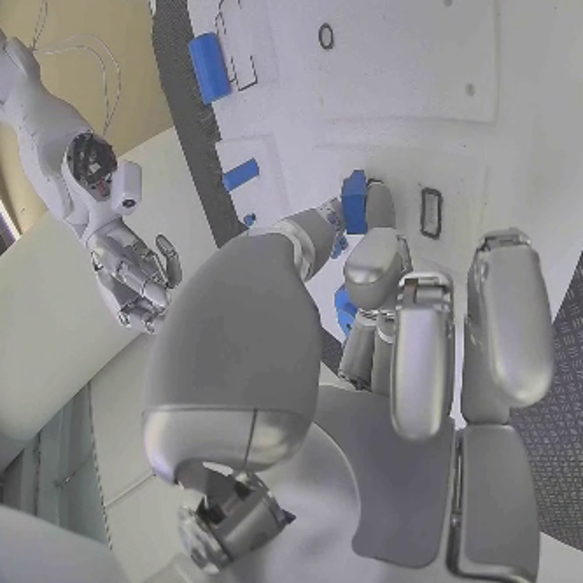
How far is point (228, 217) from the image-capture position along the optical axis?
18.37 inches

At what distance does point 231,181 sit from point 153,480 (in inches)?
50.10

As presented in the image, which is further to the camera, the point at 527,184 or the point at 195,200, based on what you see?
the point at 195,200

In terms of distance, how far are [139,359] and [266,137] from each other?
1687 mm

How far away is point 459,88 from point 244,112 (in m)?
0.22

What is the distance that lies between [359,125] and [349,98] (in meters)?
0.01

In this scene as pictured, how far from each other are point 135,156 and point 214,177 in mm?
1239

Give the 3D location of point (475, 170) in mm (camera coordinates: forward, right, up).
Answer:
(76, 79, 41)

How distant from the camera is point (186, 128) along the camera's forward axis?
443 millimetres

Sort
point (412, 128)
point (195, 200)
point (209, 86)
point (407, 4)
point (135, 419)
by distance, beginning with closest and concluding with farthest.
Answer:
point (407, 4), point (412, 128), point (209, 86), point (135, 419), point (195, 200)

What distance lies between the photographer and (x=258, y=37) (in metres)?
0.13

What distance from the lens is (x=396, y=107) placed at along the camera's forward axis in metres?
0.09

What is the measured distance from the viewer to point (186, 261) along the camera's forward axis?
5.446 feet

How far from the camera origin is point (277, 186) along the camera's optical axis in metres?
0.22

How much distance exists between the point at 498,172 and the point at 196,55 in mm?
268

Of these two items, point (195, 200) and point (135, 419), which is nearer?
point (135, 419)

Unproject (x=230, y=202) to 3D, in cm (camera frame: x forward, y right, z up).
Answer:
(41.1, -11.3, 12.6)

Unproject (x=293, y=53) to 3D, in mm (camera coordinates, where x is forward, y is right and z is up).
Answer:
(128, -4, 129)

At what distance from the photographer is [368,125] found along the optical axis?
0.375 ft

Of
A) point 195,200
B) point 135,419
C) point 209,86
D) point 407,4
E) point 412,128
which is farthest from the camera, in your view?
point 195,200

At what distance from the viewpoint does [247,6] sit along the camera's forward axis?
0.12 metres

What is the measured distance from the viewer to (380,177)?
120mm
